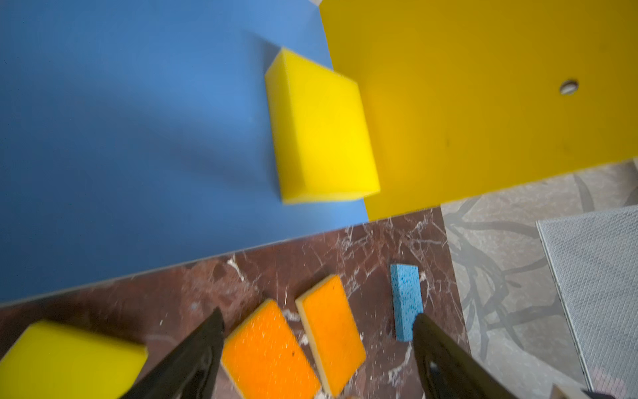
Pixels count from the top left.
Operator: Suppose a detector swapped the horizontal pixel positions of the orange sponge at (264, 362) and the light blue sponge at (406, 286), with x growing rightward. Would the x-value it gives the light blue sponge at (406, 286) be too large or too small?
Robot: Too small
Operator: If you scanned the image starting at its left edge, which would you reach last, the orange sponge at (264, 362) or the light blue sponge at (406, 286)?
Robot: The light blue sponge
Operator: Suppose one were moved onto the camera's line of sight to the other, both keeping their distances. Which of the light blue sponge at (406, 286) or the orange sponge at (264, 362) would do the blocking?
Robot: The orange sponge
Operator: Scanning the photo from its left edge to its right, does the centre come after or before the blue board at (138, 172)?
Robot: After
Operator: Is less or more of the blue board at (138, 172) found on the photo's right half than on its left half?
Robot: Less
